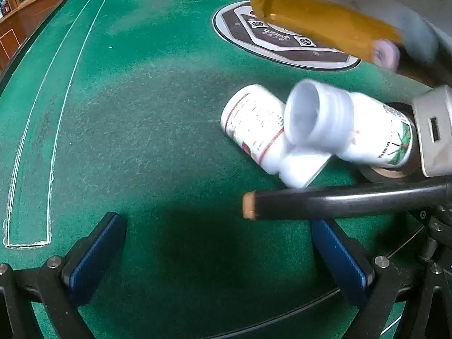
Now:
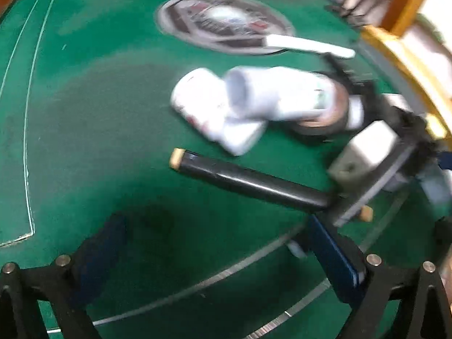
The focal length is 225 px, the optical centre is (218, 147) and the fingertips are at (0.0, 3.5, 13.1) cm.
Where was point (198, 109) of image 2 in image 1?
[254, 132]
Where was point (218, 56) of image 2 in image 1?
[279, 68]
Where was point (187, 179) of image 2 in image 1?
[229, 215]
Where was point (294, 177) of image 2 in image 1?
[360, 233]
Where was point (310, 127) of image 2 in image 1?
[384, 177]
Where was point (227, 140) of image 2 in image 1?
[288, 175]
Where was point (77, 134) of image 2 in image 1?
[110, 144]
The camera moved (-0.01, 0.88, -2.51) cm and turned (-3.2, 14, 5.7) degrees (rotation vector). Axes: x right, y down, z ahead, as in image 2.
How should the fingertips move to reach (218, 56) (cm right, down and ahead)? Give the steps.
In image 1: (279, 68)
Lens distortion: small
Without the rotation = (279, 68) rotated by (3.2, -14, -5.7) degrees = (215, 53)
Parallax in x = 215 - 218 = -3 px, too small to triangulate
Depth ≈ 20.5 cm
Right of the camera ≈ 0.0 cm
Down from the camera ≈ -8.9 cm
From the fingertips = (right, down, depth) - fingertips = (0.0, -8.9, 20.5) - (0.0, 3.5, 13.1) = (0.0, -12.4, 7.4) cm
Would the fingertips close on that exact spot? no
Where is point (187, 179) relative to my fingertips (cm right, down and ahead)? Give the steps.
In image 1: (229, 215)
Lens distortion: small
Without the rotation = (229, 215) rotated by (3.2, -14, -5.7) degrees = (180, 204)
Parallax in y = 204 - 179 = 25 px
Pixels from centre = 204 - 147 = 57 px
Depth = (focal length · move down - pixels from centre · move ahead) / parallax = (225 · 0.88 - 57 · (-2.51)) / 25 = (198 - (-143.07)) / 25 = 341.07 / 25 = 13.6 cm
Right of the camera = (x - centre x) · depth / focal length = (187 - 218) · 13.6 / 225 = -1.9 cm
Down from the camera = (y - centre y) · depth / focal length = (179 - 147) · 13.6 / 225 = 1.9 cm
From the fingertips = (right, down, depth) - fingertips = (-1.9, 1.9, 13.6) - (0.0, 3.5, 13.1) = (-1.9, -1.6, 0.5) cm
Would the fingertips close on that exact spot? maybe
